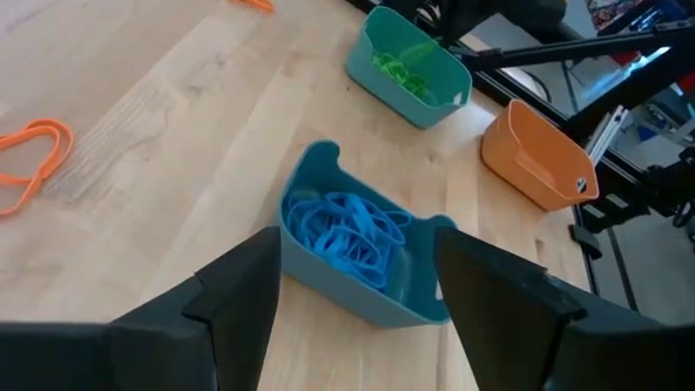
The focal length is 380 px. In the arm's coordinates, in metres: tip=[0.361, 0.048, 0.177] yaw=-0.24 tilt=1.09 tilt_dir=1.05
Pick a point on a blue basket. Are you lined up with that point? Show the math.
Blue basket: pixel (363, 301)
Spot straight below the gripper: (207, 374)
Gap right in the picture ~ 0.093 m
Gap up in the picture ~ 0.050 m
Picture right, in the arm's axes = (cos(yaw), sin(yaw)) = (cos(-0.24), sin(-0.24)) = (0.971, -0.238)
Picture up, in the arm's axes = (-sin(yaw), cos(yaw)) = (0.238, 0.971)
Move = gap right * picture right + gap up * picture up = 0.093 * (0.971, -0.238) + 0.050 * (0.238, 0.971) = (0.102, 0.026) m
Target = tip + move = (0.361, 0.048) + (0.102, 0.026) = (0.463, 0.074) m
Distance to move = sqrt(0.102**2 + 0.026**2) = 0.105 m
Lined up (within 0.02 m)? 0.105 >= 0.02, so no
